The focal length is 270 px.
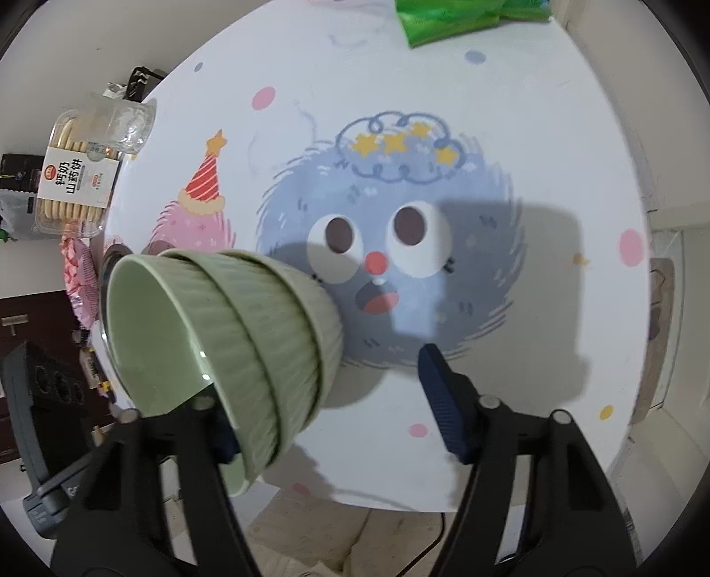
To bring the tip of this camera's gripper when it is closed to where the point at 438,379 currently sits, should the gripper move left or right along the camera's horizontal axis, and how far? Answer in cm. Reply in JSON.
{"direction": "right", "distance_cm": 3.4}

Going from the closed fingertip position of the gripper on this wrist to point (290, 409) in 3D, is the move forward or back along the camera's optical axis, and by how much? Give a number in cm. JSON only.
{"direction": "back", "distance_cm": 3.5}

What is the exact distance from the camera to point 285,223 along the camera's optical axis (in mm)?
190

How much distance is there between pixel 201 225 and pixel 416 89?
0.213 m

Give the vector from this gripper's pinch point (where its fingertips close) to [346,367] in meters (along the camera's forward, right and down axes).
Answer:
(0.053, 0.001, 0.025)

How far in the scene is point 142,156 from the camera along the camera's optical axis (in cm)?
27.4

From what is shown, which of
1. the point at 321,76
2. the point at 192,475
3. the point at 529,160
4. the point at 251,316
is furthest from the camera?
the point at 321,76

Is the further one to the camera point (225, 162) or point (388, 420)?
point (225, 162)

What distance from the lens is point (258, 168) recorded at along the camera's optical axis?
196mm

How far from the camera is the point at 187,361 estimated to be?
158 mm

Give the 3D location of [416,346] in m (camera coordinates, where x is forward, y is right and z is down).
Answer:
(0.163, 0.046, 0.042)

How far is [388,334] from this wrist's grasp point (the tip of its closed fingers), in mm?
49

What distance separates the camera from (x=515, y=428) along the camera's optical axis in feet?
0.196

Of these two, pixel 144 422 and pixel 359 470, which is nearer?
pixel 144 422

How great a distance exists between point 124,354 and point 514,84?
300mm

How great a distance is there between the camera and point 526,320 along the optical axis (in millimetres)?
135

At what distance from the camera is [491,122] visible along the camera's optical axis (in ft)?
0.430

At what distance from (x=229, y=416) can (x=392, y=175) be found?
0.153 meters

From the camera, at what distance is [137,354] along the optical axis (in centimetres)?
12.6

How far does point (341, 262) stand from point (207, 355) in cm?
12.0

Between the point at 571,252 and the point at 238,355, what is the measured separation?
0.180 m

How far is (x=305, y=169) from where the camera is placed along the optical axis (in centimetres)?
18.1

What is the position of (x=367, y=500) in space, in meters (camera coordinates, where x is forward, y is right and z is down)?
(0.187, 0.022, 0.202)

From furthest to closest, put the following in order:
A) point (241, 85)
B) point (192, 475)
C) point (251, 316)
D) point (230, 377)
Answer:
point (241, 85) → point (251, 316) → point (230, 377) → point (192, 475)

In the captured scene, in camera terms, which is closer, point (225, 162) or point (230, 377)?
point (230, 377)

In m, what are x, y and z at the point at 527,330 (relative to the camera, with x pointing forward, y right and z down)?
(0.135, 0.112, 0.031)

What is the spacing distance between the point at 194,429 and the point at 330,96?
0.692ft
